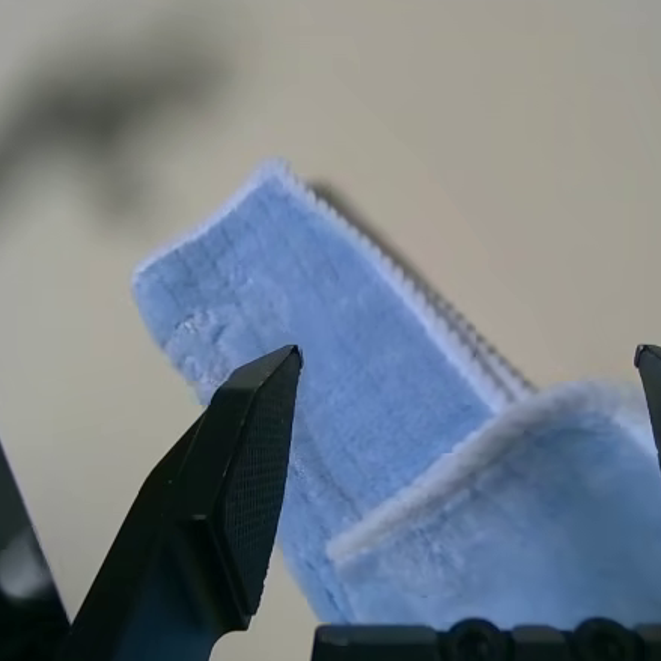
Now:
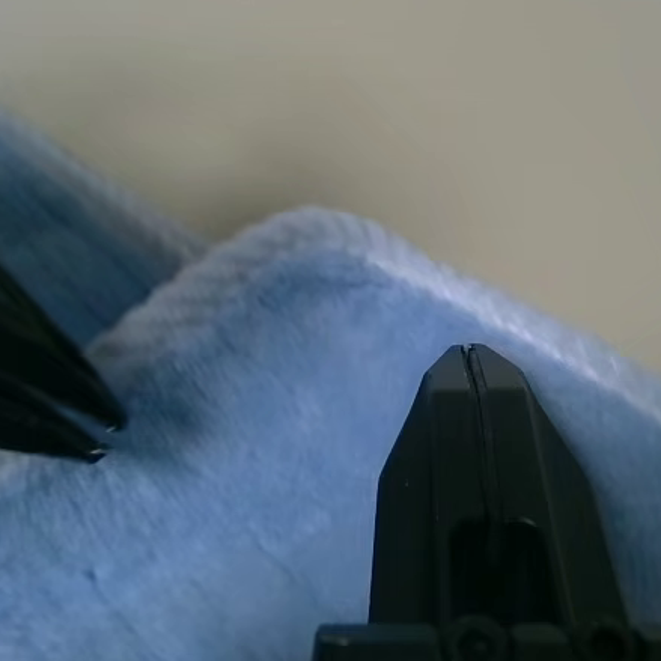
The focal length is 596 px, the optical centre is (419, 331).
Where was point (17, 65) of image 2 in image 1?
[363, 200]
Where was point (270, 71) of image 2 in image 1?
[536, 220]
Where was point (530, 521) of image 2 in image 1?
on the gripper
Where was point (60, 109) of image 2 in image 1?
[388, 238]
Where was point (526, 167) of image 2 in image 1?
out of view
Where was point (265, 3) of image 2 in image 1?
[539, 158]
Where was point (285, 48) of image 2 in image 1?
[550, 200]
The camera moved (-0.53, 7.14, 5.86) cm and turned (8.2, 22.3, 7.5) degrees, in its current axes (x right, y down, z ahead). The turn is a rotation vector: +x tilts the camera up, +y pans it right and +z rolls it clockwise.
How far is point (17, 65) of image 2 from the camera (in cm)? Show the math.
In image 1: (363, 200)
Lens distortion: small
Corrected for the turn = (363, 200) rotated by (-8.2, -22.3, -7.5) degrees = (97, 303)
Disparity in y = 303 - 65 = 238 px
Pixels from centre = 303 - 331 = -28 px
Depth = (focal length * move down - pixels from centre * move ahead) / disparity = (596 * 7.14 - (-28) * 5.86) / 238 = (4255.44 - (-164.08)) / 238 = 4419.52 / 238 = 18.6 cm
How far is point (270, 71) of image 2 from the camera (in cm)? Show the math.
In image 1: (536, 220)
Lens distortion: small
Corrected for the turn = (536, 220) rotated by (-8.2, -22.3, -7.5) degrees = (292, 308)
Disparity in y = 308 - 71 = 237 px
Pixels from centre = 308 - 331 = -23 px
Depth = (focal length * move down - pixels from centre * move ahead) / disparity = (596 * 7.14 - (-23) * 5.86) / 237 = (4255.44 - (-134.78)) / 237 = 4390.22 / 237 = 18.5 cm
